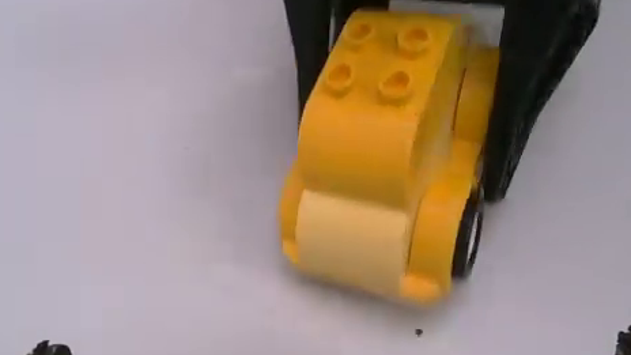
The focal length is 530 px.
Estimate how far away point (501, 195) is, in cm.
16.7
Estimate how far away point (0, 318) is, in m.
0.18
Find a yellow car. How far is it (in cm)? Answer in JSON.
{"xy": [363, 150], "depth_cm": 13.6}
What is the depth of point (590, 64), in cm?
22.2
